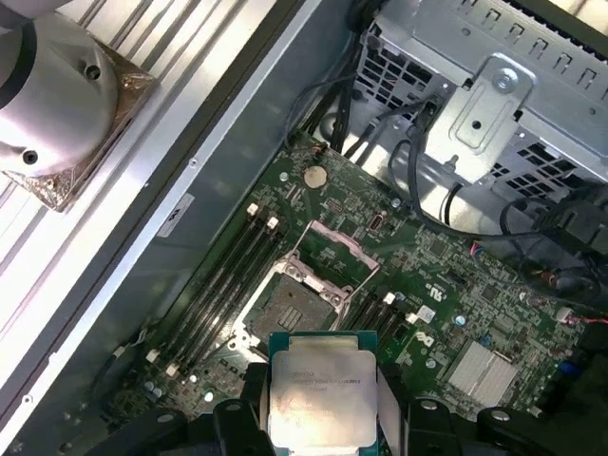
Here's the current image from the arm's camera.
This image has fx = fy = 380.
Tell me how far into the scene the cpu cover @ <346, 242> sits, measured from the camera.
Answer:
About 32.7cm.
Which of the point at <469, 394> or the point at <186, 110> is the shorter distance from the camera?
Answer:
The point at <469, 394>.
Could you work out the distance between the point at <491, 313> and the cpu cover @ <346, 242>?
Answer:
About 13.9cm.
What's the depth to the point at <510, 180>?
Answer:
About 32.6cm.
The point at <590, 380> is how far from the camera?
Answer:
About 29.0cm.
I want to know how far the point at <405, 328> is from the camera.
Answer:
About 30.3cm.
